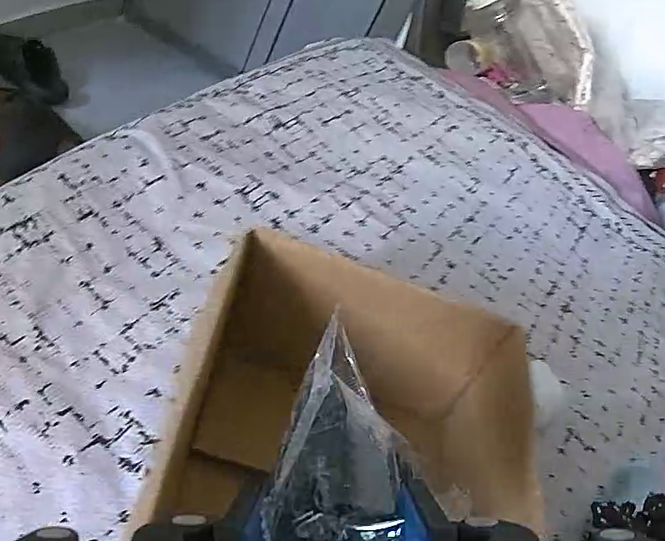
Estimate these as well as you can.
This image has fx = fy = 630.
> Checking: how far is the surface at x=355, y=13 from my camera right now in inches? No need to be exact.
53 inches
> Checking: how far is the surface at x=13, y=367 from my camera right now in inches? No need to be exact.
12 inches
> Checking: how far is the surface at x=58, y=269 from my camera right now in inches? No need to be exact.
14 inches
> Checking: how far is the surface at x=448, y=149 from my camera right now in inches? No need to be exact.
25 inches
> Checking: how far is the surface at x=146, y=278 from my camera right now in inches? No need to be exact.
15 inches
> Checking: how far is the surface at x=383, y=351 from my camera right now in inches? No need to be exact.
13 inches
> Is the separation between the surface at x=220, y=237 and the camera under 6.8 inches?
no
